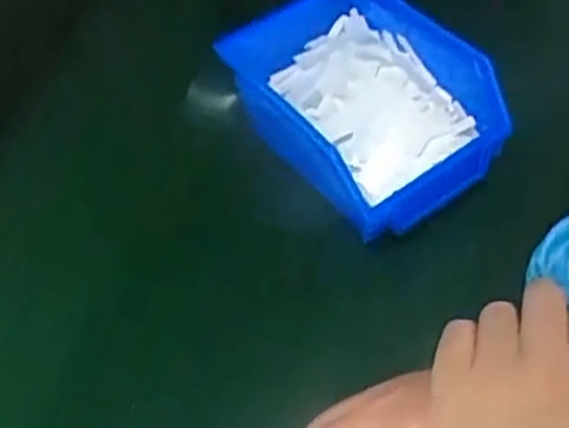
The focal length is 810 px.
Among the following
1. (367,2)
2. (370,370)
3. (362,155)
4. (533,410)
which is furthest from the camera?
(370,370)

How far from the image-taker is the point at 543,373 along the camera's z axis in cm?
30.9

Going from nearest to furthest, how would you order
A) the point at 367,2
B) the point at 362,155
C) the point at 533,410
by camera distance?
the point at 533,410 < the point at 362,155 < the point at 367,2

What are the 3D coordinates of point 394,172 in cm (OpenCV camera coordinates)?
(6.1, -2.3, 44.4)

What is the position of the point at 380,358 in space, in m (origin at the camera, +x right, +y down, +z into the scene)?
(0.091, 0.136, 0.760)

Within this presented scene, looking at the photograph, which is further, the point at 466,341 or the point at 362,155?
the point at 362,155

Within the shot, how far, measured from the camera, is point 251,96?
1.524 feet

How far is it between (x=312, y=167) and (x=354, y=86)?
5.4cm

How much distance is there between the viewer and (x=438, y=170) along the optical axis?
434 mm

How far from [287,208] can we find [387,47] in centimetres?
19.3

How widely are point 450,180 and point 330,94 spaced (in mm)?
88

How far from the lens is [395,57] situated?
1.543 feet

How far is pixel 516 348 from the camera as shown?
0.317 m

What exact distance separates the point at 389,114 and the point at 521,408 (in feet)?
0.641

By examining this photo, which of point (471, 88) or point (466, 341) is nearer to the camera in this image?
point (466, 341)

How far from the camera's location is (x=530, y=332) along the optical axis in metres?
0.325

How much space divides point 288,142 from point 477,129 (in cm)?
10.9

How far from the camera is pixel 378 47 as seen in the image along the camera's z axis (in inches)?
18.80

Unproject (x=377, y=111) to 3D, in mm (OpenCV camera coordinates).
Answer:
(52, -58, 454)

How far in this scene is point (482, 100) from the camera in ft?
1.457

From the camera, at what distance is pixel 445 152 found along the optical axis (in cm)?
44.8

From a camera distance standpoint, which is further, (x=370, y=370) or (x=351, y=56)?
(x=370, y=370)

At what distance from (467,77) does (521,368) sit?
19.1 cm
